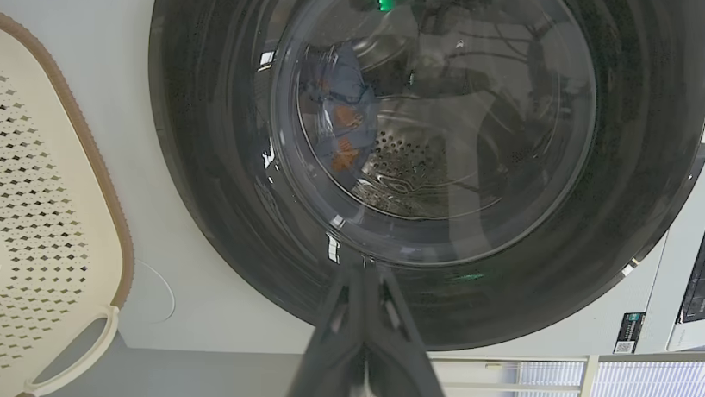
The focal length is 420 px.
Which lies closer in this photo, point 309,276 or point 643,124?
point 643,124

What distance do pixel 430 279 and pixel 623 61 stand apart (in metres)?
0.26

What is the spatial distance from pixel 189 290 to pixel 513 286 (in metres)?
0.37

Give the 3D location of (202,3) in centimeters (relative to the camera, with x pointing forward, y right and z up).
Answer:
(32.1, -11.3, 14.8)

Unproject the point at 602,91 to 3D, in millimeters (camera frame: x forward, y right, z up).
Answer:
(326, 200, 86)

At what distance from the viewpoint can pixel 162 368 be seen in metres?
0.70

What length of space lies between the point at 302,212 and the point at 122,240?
0.624ft

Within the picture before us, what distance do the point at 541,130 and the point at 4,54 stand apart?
0.47m

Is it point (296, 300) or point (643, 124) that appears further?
point (296, 300)

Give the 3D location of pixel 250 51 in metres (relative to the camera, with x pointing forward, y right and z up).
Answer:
(0.347, -0.084, 0.120)

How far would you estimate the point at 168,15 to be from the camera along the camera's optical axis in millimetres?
329

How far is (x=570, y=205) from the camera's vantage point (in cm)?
36.9

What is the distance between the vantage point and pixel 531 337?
456 millimetres

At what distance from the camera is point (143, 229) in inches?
18.89

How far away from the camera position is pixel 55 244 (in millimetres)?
450

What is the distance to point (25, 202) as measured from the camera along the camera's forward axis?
0.44m

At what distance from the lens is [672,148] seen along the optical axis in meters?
0.30

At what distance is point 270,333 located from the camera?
0.52 metres

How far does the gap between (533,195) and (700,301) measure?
20.3 cm

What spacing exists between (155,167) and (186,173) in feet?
0.22
